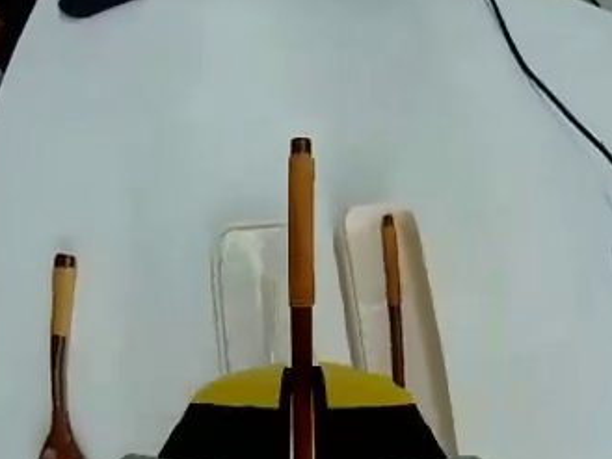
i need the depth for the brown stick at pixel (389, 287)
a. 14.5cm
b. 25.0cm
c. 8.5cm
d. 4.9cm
b
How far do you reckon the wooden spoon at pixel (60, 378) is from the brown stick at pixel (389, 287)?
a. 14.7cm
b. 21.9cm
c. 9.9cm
b
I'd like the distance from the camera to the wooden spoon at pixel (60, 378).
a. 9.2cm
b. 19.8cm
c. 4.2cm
b
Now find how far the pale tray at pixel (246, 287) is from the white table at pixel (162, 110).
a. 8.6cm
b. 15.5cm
b
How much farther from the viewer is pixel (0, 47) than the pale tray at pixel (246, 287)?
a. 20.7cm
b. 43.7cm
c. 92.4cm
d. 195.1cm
a
